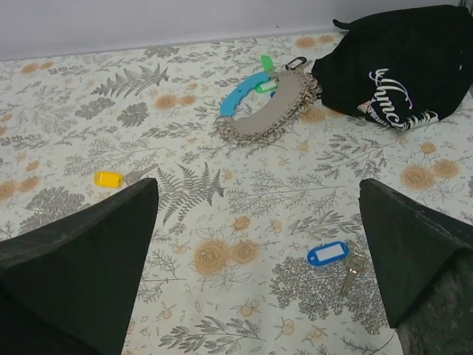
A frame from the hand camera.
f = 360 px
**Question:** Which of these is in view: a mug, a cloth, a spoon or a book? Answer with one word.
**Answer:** Cloth

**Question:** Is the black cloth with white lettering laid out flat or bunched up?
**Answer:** It is bunched up in a loose, crumpled heap.

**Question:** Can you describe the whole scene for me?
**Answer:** A pale surface with a printed pattern of ferns and flowers holds a few small items, seen between two dark gripper fingers. There is a blue-headed key, a small yellow object, a curved grey and blue item with bright green pieces near it, and a crumpled black cloth with white lettering. A plain pale wall runs along the back.

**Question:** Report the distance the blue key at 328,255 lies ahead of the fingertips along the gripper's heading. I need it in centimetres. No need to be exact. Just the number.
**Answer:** 8

